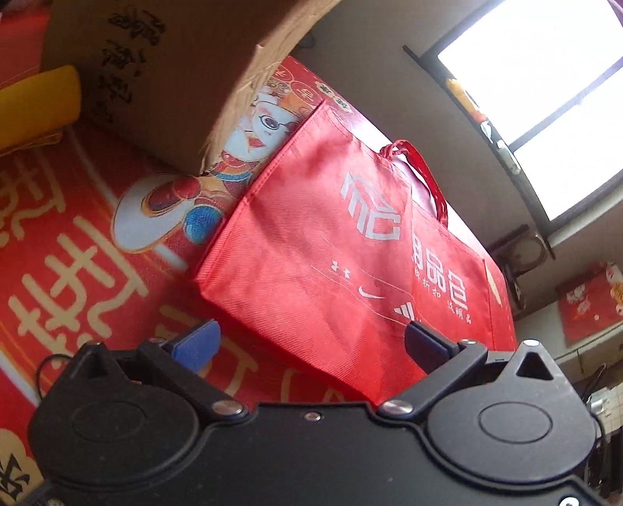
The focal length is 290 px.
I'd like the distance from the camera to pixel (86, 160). About 16.0cm
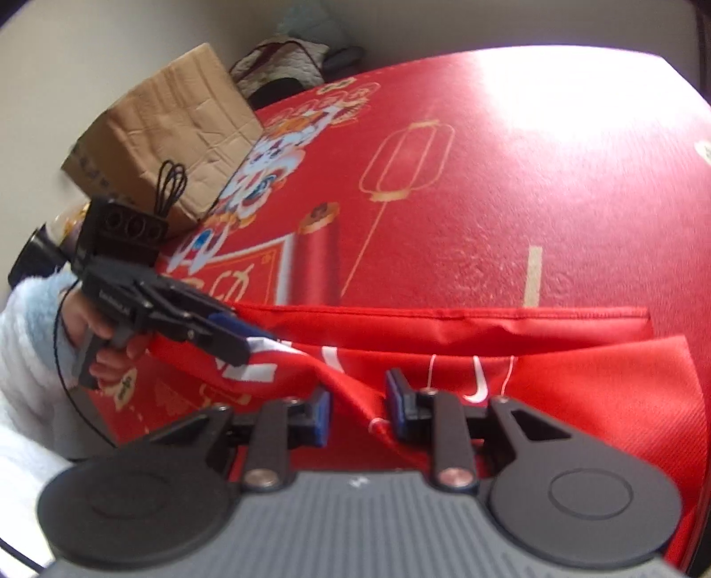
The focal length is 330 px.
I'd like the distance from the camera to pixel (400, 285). About 23.1cm
